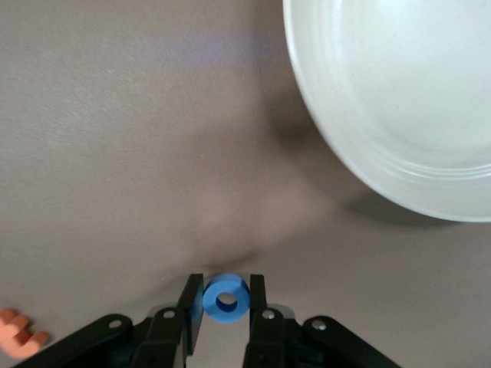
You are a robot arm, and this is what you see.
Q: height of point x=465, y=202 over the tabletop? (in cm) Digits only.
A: 1.7
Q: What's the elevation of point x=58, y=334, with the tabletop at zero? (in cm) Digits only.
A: 0.0
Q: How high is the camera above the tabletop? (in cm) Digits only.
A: 15.3
